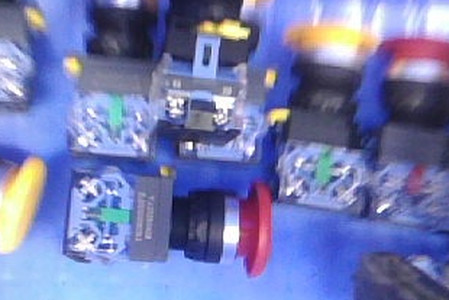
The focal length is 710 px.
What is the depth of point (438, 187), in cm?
26.0
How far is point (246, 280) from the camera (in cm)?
28.5
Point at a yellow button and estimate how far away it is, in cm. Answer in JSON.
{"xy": [26, 186], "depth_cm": 24.8}
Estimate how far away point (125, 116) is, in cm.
25.6
